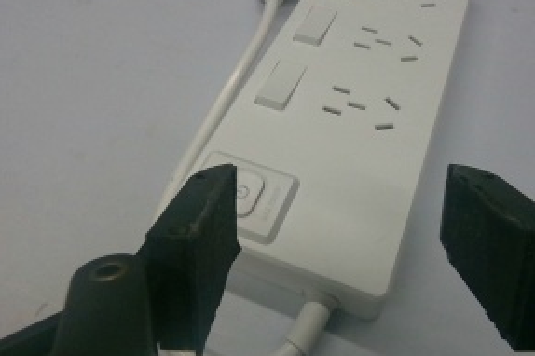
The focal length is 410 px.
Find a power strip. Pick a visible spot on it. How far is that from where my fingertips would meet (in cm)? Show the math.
Where the fingertips would meet: at (335, 192), depth ≈ 11.2 cm
Power strip: at (325, 131), depth ≈ 16.8 cm
Forward = object depth - fingertip depth = 16.8 - 11.2 = 5.6 cm
Right of the fingertips ≈ 0.0 cm
Down from the fingertips ≈ -2.2 cm
Total distance = √(forward² + right² + down²) = √(5.6² + 0.0² + (-2.2)²) = 6.0 cm
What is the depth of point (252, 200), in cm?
14.8
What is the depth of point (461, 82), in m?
0.217
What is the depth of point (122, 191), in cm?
18.1
